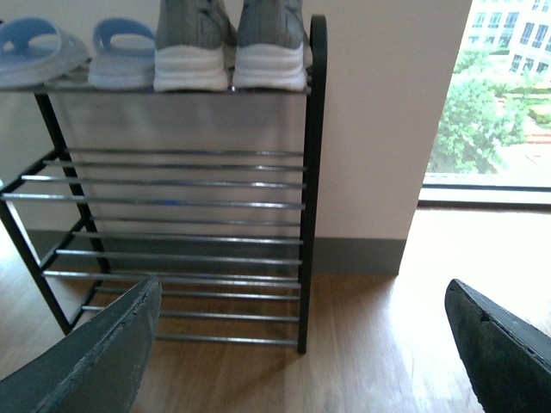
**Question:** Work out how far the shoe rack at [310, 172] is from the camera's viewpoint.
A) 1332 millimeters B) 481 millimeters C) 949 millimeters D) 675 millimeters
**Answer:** B

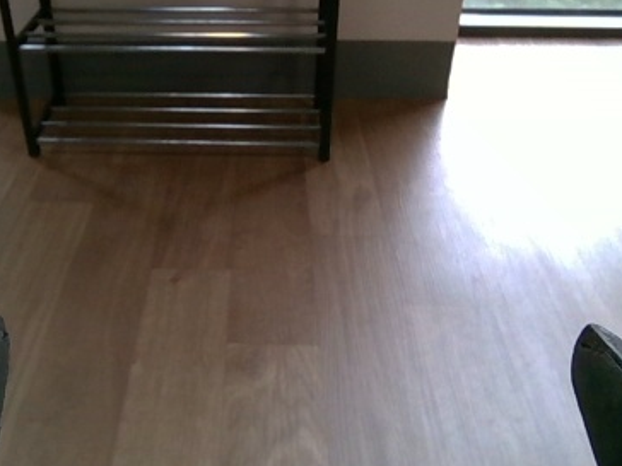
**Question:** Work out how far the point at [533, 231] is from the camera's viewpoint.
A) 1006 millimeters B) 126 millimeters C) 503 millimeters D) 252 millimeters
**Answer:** A

